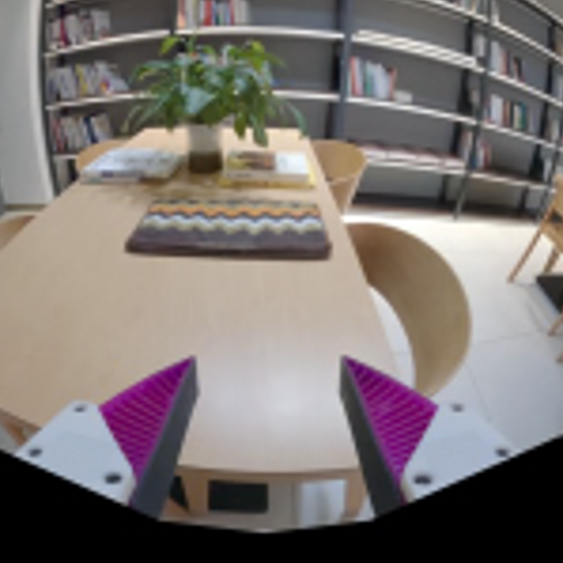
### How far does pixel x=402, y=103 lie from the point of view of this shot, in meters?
1.884 m

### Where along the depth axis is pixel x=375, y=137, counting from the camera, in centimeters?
226.7 cm

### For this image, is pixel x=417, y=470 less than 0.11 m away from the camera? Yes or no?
yes

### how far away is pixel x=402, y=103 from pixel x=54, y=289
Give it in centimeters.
222.1 cm

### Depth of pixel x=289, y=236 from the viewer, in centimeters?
55.4 cm

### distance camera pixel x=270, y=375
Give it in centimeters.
35.4 cm

